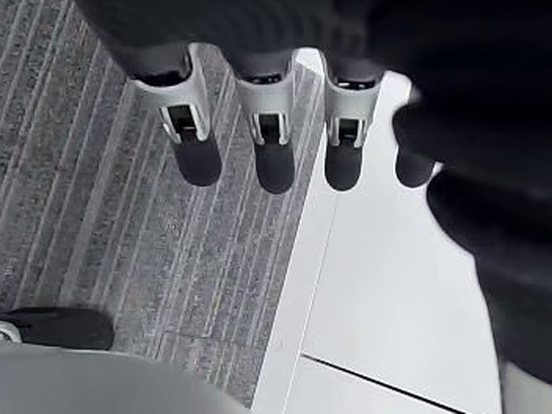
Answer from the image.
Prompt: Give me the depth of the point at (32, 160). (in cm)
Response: 51.4 centimetres

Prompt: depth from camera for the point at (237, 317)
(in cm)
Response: 61.8 centimetres

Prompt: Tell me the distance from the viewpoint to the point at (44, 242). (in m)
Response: 0.524 metres

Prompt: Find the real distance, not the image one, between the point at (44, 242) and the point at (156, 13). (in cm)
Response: 49.1 centimetres

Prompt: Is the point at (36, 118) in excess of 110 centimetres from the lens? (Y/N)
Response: N

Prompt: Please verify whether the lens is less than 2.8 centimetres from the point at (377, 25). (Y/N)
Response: N

